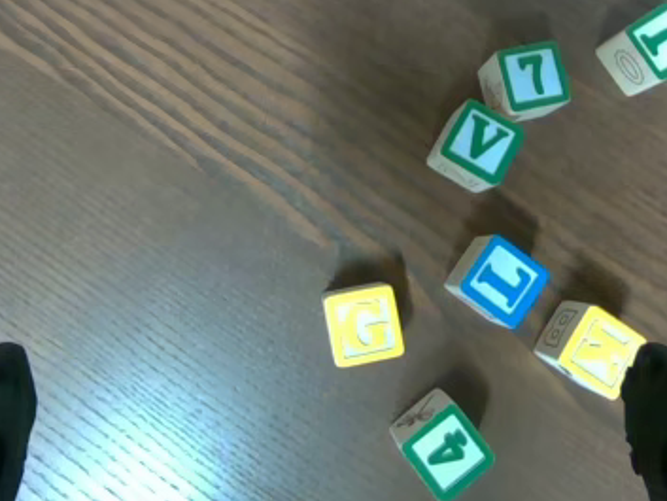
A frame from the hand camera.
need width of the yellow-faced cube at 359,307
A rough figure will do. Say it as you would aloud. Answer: Thirty millimetres.
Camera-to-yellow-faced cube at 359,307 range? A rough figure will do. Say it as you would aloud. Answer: Two hundred sixty-three millimetres.
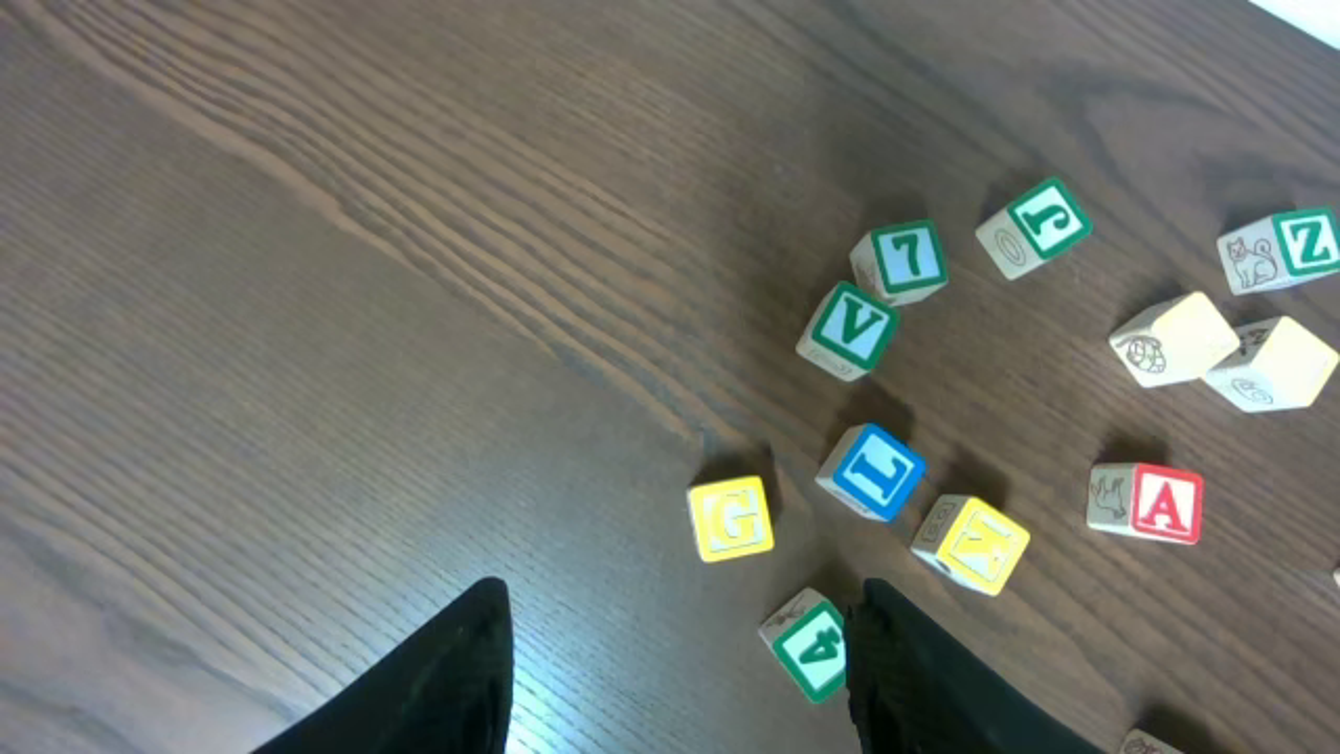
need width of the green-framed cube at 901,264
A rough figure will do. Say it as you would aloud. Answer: Thirty-seven millimetres.
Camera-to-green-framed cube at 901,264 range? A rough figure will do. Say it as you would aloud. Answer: Two hundred ninety-four millimetres.
